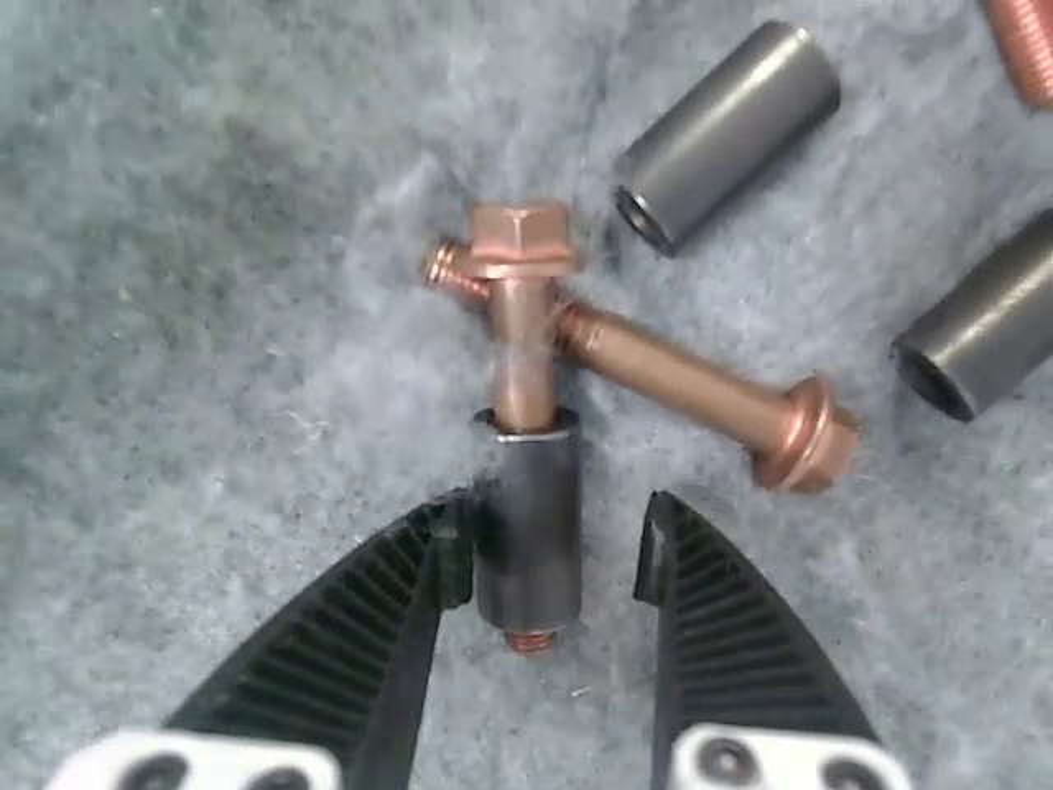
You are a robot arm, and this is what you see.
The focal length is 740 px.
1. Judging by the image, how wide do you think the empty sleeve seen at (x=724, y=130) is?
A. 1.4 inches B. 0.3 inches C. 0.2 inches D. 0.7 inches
D
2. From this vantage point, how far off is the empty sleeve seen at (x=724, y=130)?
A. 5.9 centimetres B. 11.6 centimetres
B
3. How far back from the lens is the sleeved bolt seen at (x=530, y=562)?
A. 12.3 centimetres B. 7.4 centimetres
A
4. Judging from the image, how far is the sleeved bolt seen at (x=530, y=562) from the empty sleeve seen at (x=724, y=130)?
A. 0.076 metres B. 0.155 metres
A
